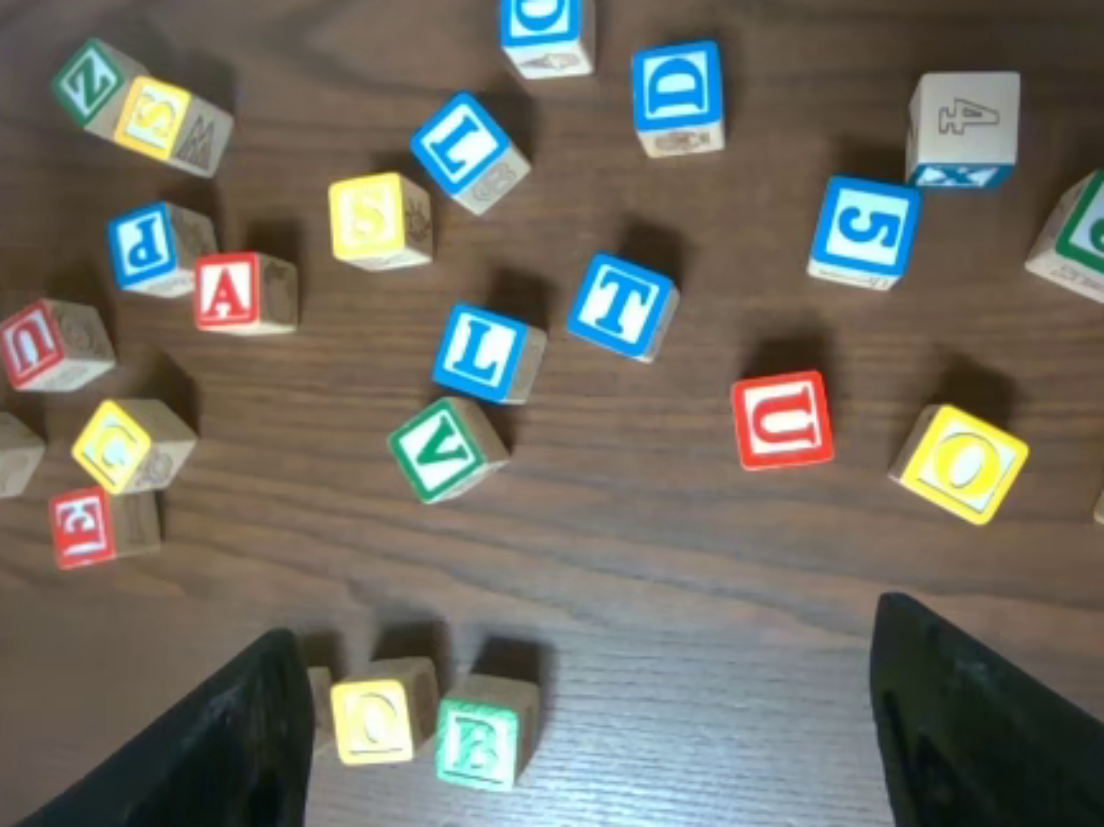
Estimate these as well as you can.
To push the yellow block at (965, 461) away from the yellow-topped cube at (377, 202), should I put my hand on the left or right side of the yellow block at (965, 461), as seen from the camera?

left

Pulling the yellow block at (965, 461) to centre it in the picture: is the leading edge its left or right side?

left

